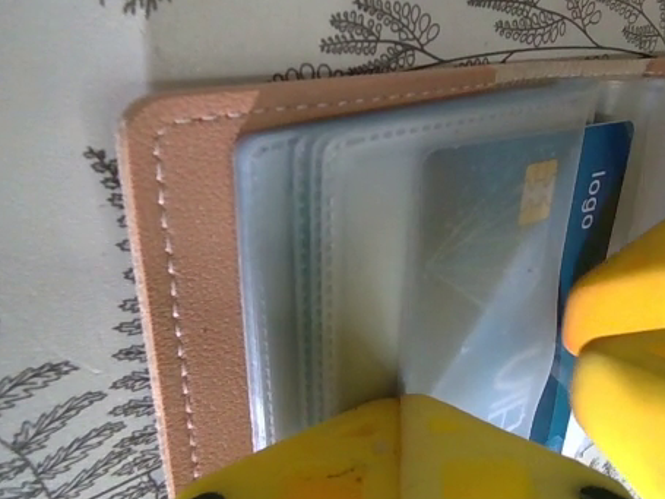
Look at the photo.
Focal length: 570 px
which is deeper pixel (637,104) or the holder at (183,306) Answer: Pixel (637,104) is more distant.
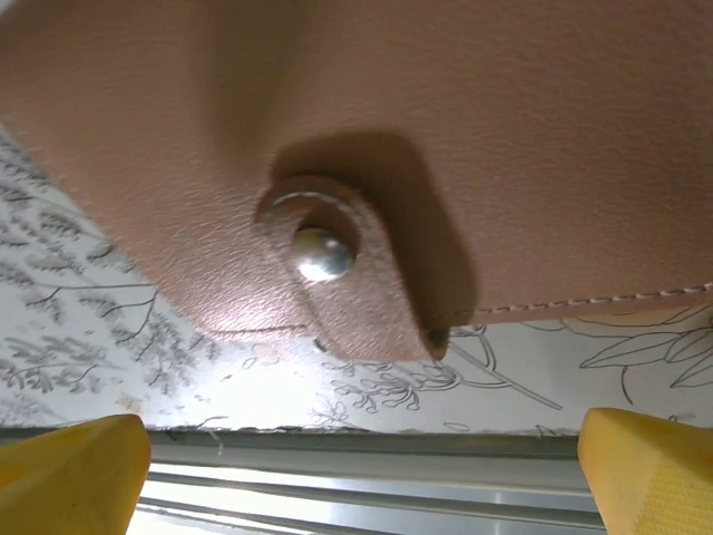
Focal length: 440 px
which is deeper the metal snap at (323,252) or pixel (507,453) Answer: Pixel (507,453) is more distant.
